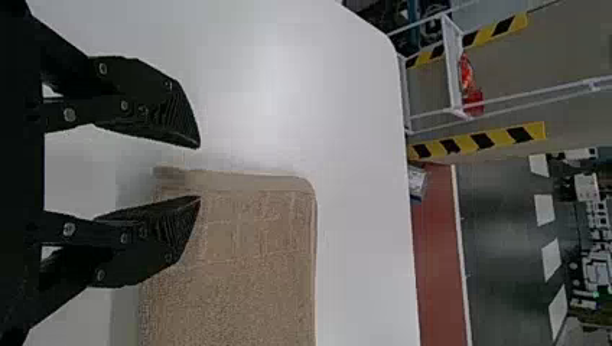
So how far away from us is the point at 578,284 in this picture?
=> 715 cm
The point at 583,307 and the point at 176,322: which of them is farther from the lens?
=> the point at 583,307
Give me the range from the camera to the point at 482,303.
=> 301 cm
